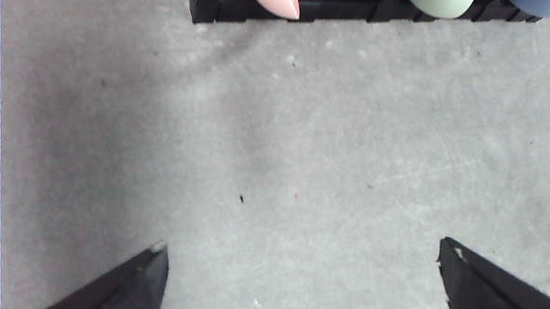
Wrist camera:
Where do I need to move, side to side and up and down, to be pointing at the rack at pixel column 209, row 7? Answer in a sentence.
Answer: Move 2.8 in to the left and 2.4 in up to align with the rack at pixel column 209, row 7.
Quick check: fingertips to the rack at pixel column 209, row 7, along the approach axis, how far? Tell me briefly.
Answer: The rack at pixel column 209, row 7: 9.1 in.
